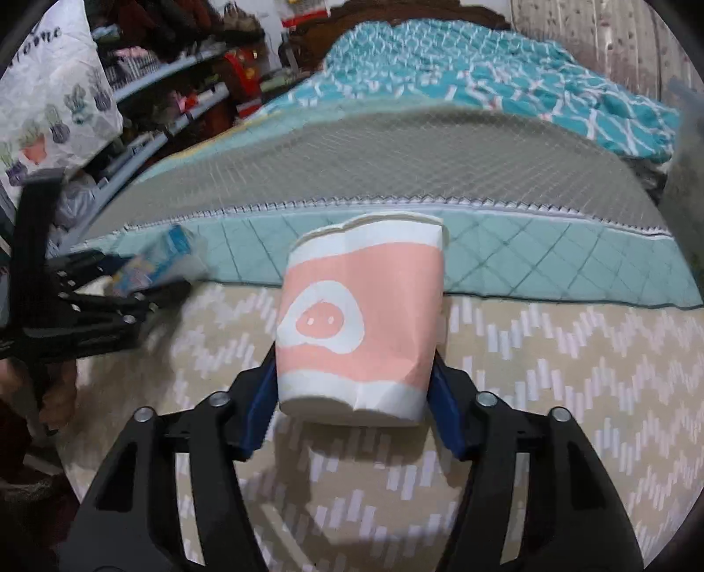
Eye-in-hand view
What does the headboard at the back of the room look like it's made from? It looks like it is made of dark brown wood.
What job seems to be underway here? Handling items on a bed with grippers
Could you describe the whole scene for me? A black gripper with blue pads is around a pink and white container with a pig-like face on it, above a bed with patterned covers. To the left, a hand holds another black gripper near a small blue and white packet. Cluttered shelves and a patterned curtain can be seen in the background.
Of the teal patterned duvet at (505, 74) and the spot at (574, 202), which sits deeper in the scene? The teal patterned duvet at (505, 74).
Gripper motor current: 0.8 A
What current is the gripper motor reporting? The gripper motor is reporting 0.8 A.
